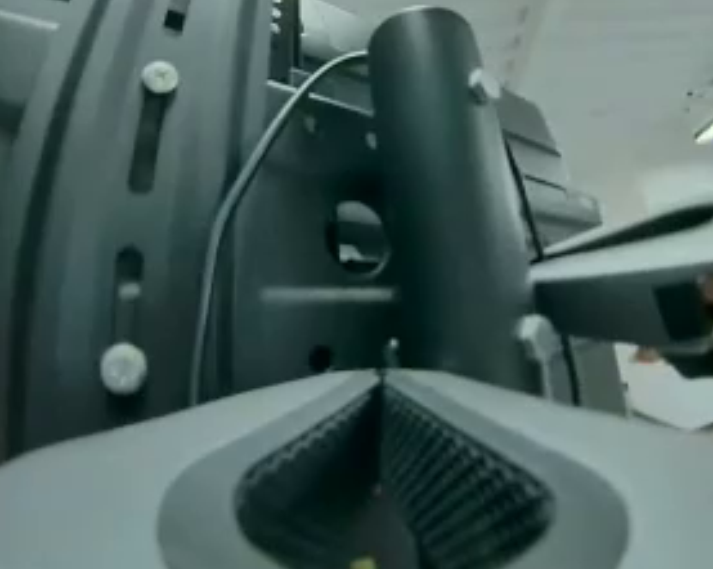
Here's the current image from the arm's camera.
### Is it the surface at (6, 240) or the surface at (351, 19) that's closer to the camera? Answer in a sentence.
The surface at (6, 240) is nearer the lens.

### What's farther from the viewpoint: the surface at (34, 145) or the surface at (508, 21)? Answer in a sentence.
My answer is the surface at (508, 21).

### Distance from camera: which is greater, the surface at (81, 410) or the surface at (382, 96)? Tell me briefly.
Farther: the surface at (382, 96)

